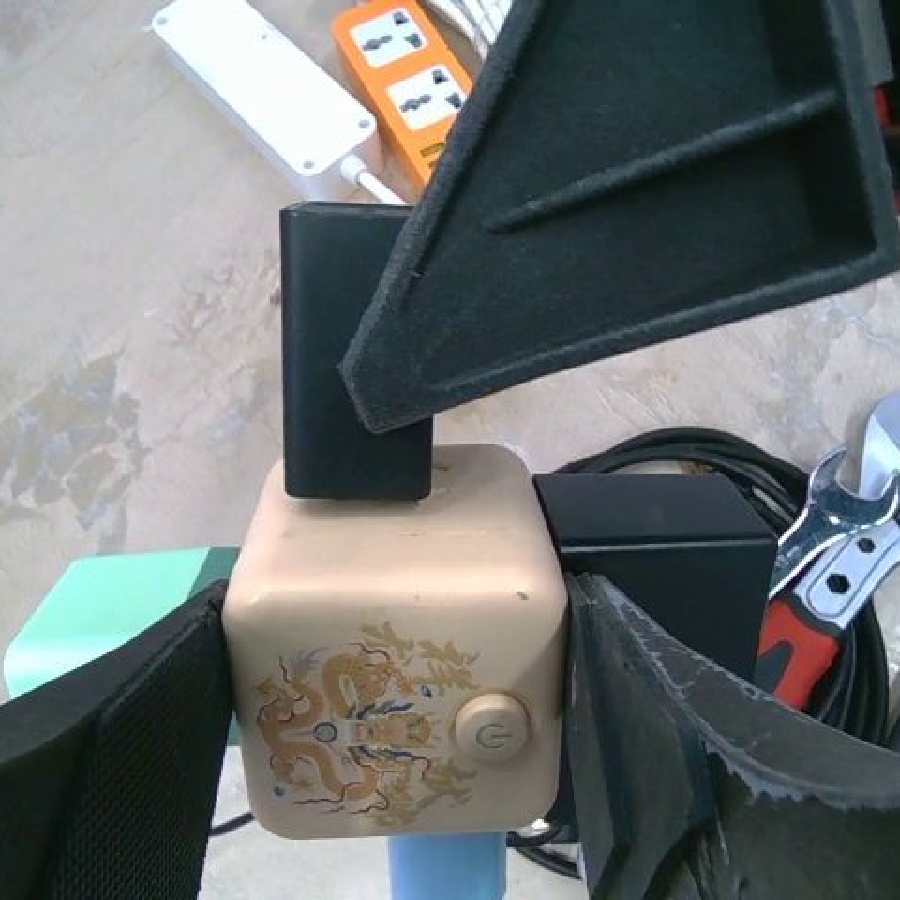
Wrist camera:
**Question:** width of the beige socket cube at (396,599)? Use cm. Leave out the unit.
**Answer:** 5.3

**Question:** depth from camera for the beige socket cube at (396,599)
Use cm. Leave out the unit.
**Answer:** 12.5

